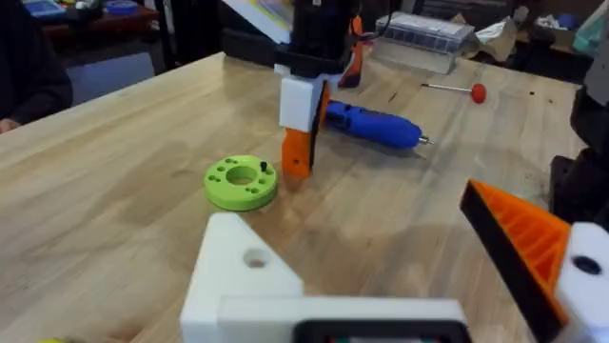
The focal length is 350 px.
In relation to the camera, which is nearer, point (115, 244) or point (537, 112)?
point (115, 244)

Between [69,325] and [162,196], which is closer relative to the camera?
[69,325]

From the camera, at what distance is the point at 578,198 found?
15.97 inches

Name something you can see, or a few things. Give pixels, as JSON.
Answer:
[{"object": "bare white angular plastic holder", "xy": [242, 272]}]

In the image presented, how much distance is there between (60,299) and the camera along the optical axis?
30.4 centimetres

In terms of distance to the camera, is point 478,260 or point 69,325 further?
point 478,260

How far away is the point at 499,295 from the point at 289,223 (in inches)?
8.66

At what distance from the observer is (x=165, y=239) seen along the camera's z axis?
36.4cm

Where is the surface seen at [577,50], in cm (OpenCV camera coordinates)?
(116.1, -52.6, 146.1)

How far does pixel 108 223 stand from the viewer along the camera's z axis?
1.235ft

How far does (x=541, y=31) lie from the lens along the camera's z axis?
1508mm

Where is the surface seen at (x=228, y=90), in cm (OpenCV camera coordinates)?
(-13.8, -15.9, 65.5)

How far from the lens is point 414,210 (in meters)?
0.423

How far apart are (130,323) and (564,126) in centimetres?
72.7

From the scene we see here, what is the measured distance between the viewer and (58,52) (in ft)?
4.188

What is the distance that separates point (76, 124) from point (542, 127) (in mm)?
776

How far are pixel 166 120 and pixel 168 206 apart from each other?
0.677 ft

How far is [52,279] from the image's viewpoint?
0.319 meters
